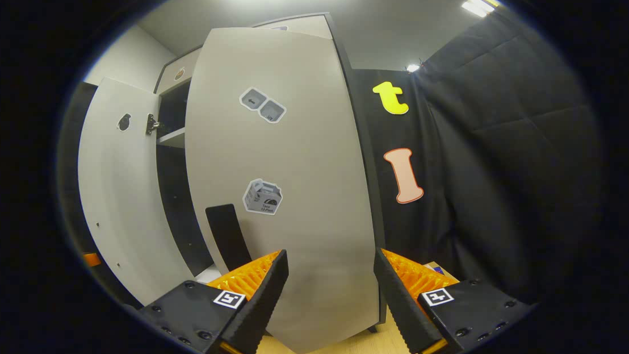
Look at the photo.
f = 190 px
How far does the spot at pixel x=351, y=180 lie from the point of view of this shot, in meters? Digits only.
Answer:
0.301
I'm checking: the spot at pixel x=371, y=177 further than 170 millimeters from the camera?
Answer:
Yes
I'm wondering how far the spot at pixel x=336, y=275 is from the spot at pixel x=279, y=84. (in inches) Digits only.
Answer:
15.8
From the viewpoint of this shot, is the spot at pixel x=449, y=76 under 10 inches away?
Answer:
No
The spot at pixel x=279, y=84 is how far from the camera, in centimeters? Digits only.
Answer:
28.5
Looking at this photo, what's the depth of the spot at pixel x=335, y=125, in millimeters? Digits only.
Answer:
297
